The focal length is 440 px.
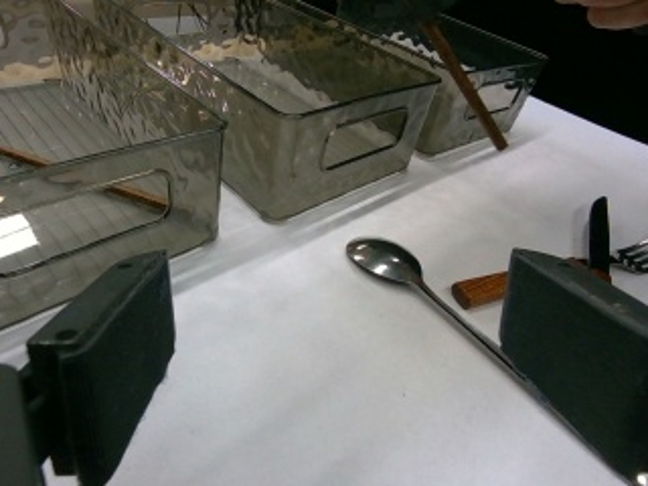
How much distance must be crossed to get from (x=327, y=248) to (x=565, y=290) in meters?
0.20

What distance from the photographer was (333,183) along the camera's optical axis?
11.93 inches

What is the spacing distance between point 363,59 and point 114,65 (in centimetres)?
19.7

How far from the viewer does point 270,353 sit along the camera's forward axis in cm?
21.2

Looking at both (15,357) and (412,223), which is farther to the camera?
(412,223)

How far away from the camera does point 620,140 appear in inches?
20.02

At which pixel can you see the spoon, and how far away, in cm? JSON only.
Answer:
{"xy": [422, 290], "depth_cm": 25.8}

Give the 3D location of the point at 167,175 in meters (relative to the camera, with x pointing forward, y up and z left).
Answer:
(0.206, 0.032, 0.075)

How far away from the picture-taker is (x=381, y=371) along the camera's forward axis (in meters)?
0.22

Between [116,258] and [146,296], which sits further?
[116,258]

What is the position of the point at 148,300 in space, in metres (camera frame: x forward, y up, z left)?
(0.077, -0.010, 0.031)

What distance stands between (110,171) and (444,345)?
184 mm

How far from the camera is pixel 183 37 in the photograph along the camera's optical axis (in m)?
0.44

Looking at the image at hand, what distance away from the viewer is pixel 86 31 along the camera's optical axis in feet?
1.00

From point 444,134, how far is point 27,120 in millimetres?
335

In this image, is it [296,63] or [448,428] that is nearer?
[448,428]

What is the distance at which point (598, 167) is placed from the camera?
44.5 cm

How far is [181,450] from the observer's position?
0.556 feet
